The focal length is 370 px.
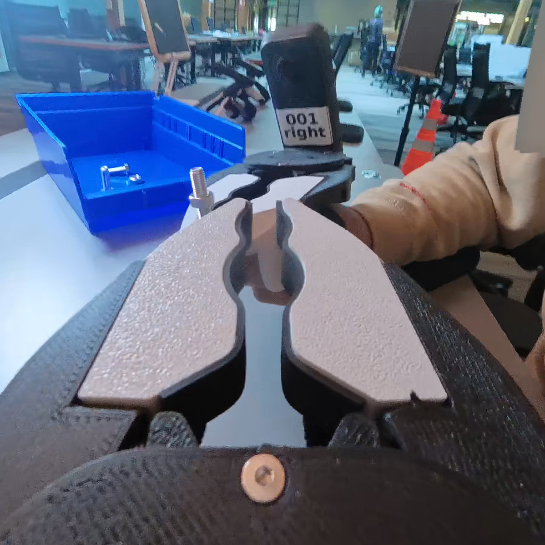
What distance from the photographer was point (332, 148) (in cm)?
26.5

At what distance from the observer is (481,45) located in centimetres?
303.6

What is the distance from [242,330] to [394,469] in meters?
0.036

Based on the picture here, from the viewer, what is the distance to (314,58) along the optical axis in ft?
0.719

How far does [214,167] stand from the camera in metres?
0.517

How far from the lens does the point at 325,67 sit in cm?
22.3

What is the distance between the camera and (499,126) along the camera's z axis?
366mm

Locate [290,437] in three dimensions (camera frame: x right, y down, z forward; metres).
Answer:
(0.011, 0.098, 0.238)

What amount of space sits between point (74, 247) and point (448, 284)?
15.48 inches

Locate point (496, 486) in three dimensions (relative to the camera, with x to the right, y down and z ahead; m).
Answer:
(0.032, 0.030, 0.058)

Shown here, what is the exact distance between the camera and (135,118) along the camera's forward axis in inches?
23.95

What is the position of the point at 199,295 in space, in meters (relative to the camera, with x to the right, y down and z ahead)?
(-0.017, 0.005, 0.086)

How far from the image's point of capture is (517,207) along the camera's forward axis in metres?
0.352

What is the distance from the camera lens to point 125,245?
391 millimetres
